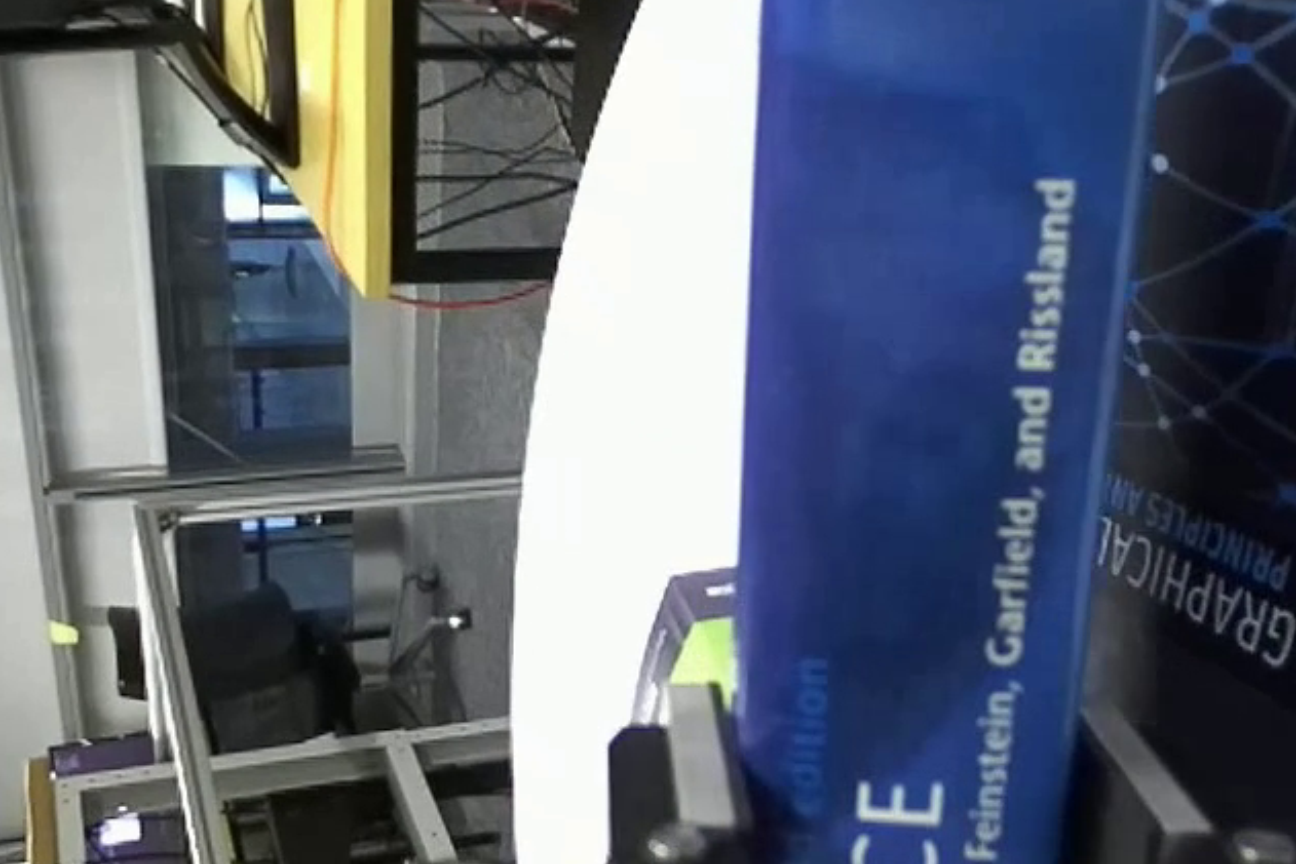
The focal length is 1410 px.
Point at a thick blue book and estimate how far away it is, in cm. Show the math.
Pixel: (941, 380)
Opposite edges: (741, 464), (1103, 480)
Size in the image = sqrt((1103 - 741)**2 + (480 - 464)**2) = 362 px
True size ~ 3.4 cm
Distance = focal length * true size / size in the image = 1410 * 3.4 / 362 = 13.2 cm
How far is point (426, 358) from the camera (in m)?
4.012
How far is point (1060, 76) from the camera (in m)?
0.123
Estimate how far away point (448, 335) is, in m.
3.770
